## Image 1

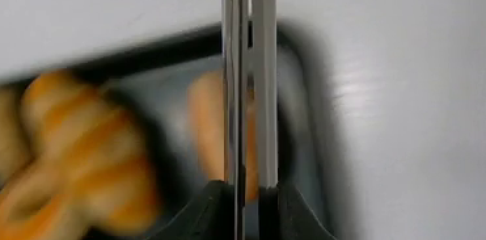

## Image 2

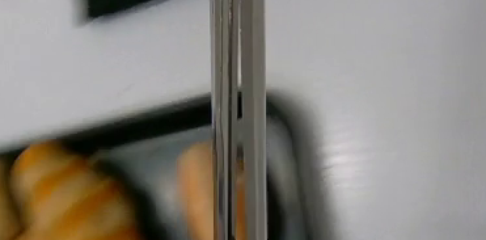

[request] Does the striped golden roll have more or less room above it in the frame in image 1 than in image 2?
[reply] less
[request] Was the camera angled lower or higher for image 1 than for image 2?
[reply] lower
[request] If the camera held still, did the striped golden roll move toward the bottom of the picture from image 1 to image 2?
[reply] yes
